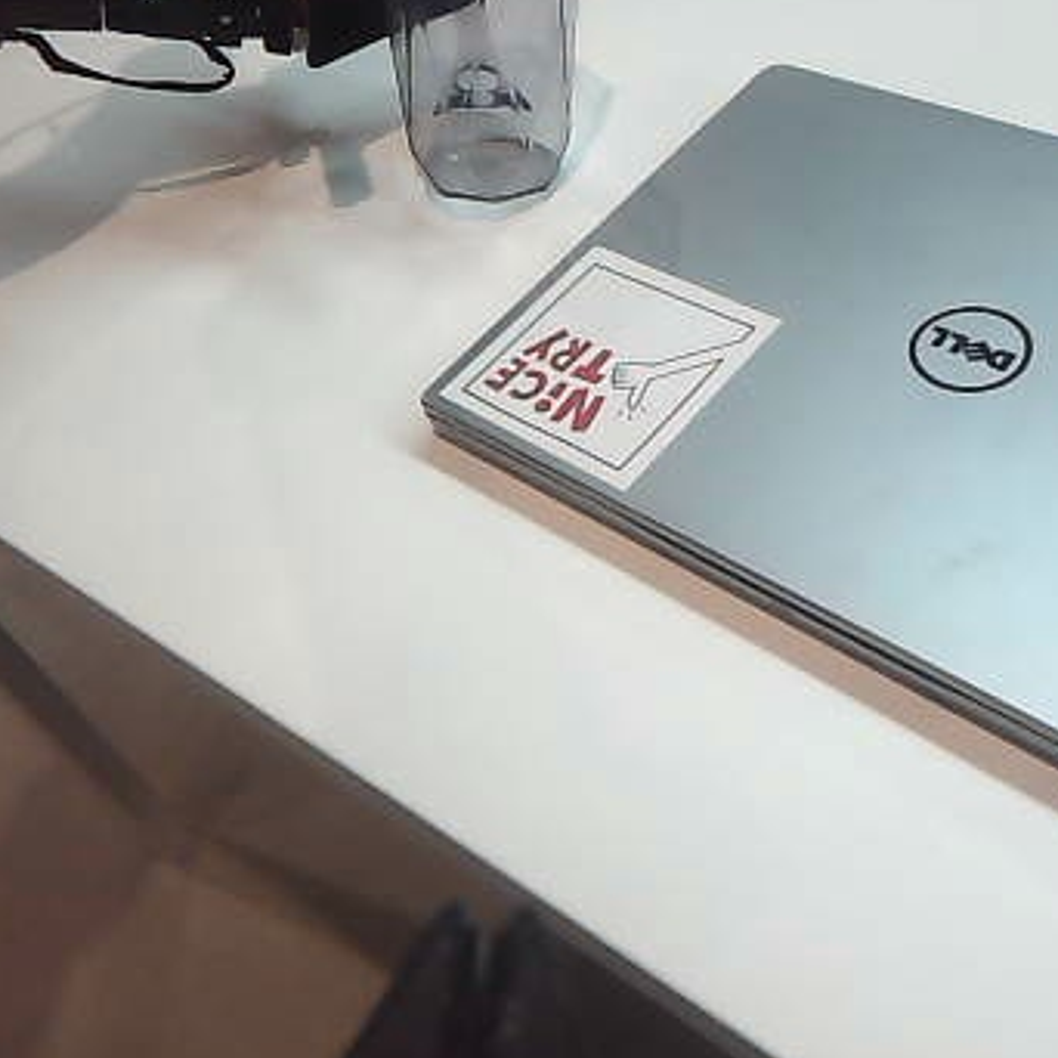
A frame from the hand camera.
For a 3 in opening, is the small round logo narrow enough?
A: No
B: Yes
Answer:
B
